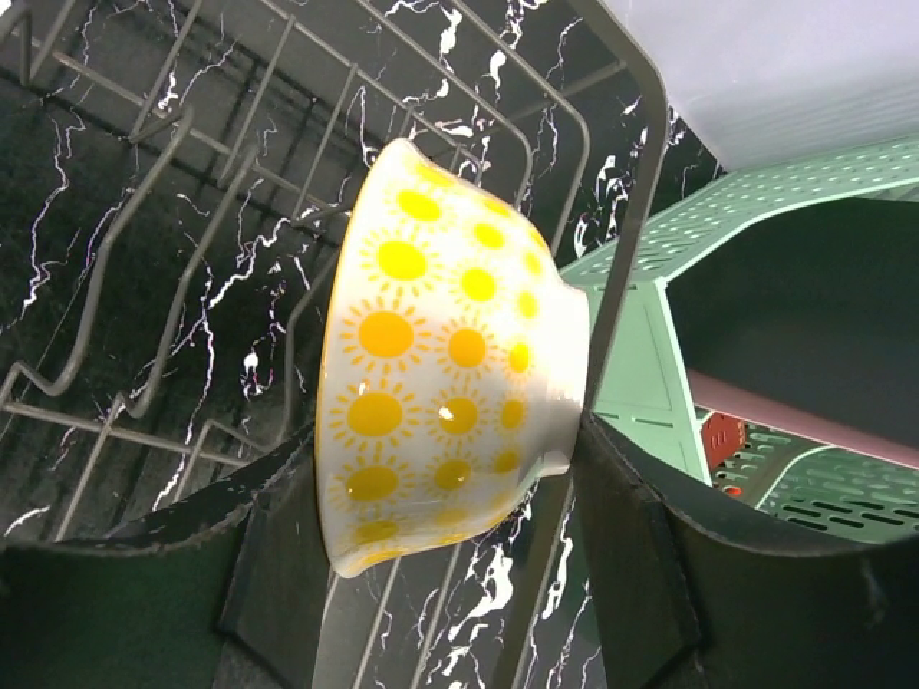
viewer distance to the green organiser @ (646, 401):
12.0 inches
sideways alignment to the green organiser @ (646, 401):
right: 4.0 inches
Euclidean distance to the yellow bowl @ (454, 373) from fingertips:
1.6 inches
